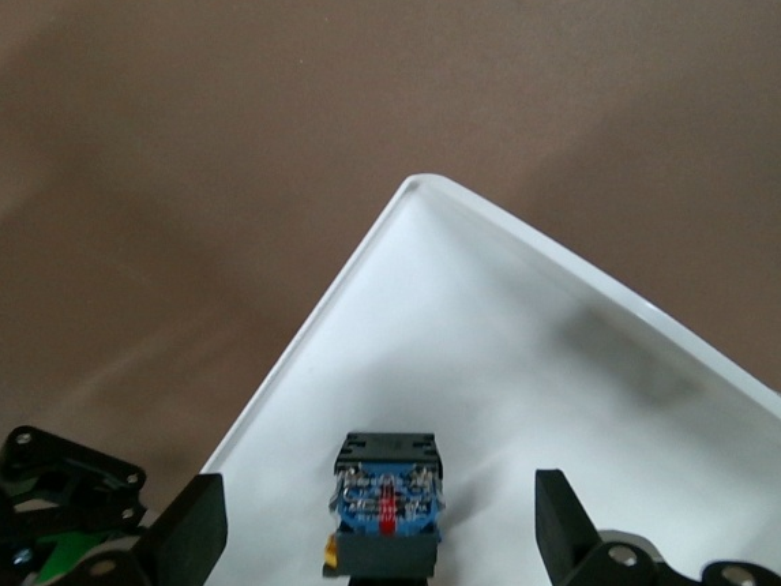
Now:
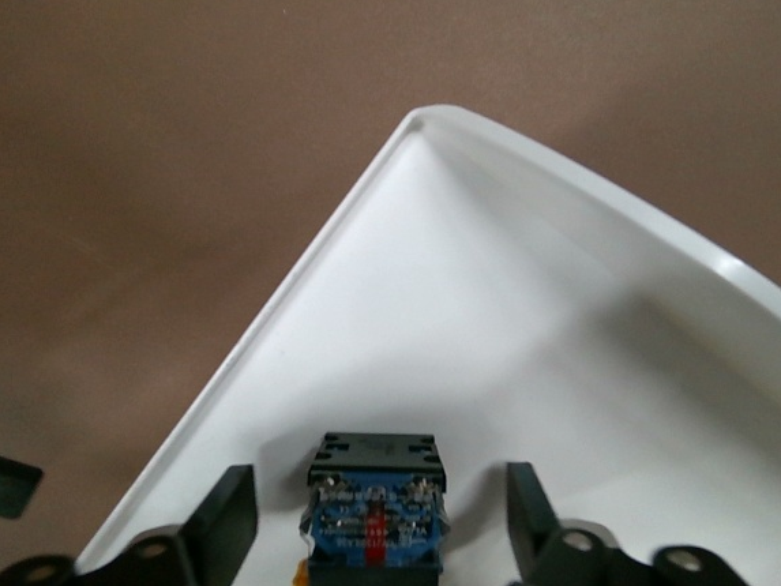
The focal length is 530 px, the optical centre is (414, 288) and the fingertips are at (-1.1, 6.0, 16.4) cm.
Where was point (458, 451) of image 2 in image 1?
[452, 444]
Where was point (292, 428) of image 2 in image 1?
[321, 427]
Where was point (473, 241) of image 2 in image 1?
[463, 276]
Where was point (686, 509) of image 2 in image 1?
[642, 492]
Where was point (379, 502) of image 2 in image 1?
[389, 486]
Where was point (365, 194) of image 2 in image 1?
[374, 242]
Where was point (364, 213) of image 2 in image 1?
[373, 255]
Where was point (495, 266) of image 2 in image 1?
[482, 295]
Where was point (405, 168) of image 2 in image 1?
[405, 220]
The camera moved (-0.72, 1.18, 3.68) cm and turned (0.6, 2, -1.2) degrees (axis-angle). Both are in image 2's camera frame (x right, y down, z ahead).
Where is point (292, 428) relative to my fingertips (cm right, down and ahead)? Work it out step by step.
In image 1: (321, 427)
Lens distortion: small
Corrected for the turn = (321, 427) rotated by (-0.6, -2, 1.2) degrees = (299, 432)
Parallax in x = 299 - 292 = 7 px, too small to triangulate
Estimated depth ~ 16.6 cm
Right of the camera = (x - centre x) * depth / focal length = (292 - 414) * 16.6 / 530 = -3.8 cm
Down from the camera = (y - centre y) * depth / focal length = (428 - 288) * 16.6 / 530 = 4.4 cm
From the fingertips = (right, down, depth) - fingertips = (-3.8, 4.4, 16.6) - (-1.1, 6.0, 16.4) = (-2.7, -1.6, 0.2) cm
Between the fingers? maybe
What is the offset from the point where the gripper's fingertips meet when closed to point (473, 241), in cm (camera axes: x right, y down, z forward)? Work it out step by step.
In image 1: (463, 276)
Lens distortion: small
Corrected for the turn = (463, 276) rotated by (-0.6, -2, 1.2) degrees = (445, 282)
Parallax in y = 282 - 241 = 41 px
Pixels from centre = 282 - 288 = -6 px
Depth = (focal length * move down - pixels from centre * move ahead) / parallax = (530 * 1.18 - (-6) * 3.68) / 41 = (625.4 - (-22.08)) / 41 = 647.48 / 41 = 15.8 cm
Right of the camera = (x - centre x) * depth / focal length = (473 - 414) * 15.8 / 530 = 1.8 cm
Down from the camera = (y - centre y) * depth / focal length = (241 - 288) * 15.8 / 530 = -1.4 cm
From the fingertips = (right, down, depth) - fingertips = (1.8, -1.4, 15.8) - (-1.1, 6.0, 16.4) = (2.9, -7.4, -0.6) cm
Between the fingers? no
